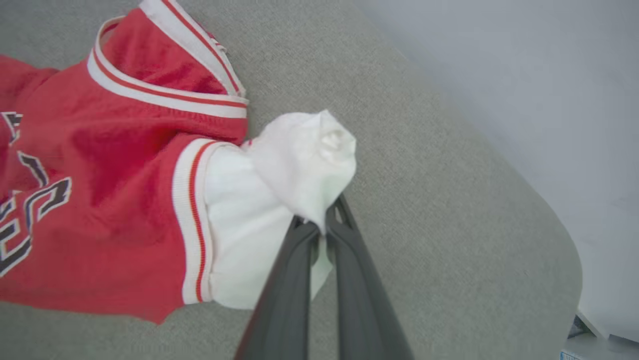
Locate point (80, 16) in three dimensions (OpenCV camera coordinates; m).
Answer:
(-0.207, -0.140, 0.197)

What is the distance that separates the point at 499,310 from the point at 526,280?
5.7 cm

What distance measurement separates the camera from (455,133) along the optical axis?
0.29 m

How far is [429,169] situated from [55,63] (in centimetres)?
35.5

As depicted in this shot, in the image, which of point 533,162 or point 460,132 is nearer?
point 460,132

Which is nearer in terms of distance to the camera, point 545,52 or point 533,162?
point 545,52

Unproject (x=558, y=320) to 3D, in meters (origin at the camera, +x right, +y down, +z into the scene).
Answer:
(0.300, 0.178, 0.281)

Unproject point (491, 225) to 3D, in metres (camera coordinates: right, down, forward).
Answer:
(0.198, 0.055, 0.271)

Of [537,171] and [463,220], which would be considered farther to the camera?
[537,171]

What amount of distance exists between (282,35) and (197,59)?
0.11m

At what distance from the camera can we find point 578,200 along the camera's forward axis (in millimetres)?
423

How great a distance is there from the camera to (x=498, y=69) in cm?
36.7

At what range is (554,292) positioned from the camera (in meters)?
0.29

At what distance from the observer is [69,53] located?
0.19 meters

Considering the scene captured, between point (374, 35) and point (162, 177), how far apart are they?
0.916 ft

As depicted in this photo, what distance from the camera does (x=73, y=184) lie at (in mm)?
139

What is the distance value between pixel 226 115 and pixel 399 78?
204mm

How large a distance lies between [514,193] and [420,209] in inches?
6.02

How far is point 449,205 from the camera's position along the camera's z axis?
258 millimetres

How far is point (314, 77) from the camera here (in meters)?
0.24

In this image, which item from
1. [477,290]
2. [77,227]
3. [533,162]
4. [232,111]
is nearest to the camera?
[77,227]

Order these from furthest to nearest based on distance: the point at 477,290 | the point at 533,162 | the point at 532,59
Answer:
the point at 533,162
the point at 532,59
the point at 477,290

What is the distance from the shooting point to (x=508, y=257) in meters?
0.27
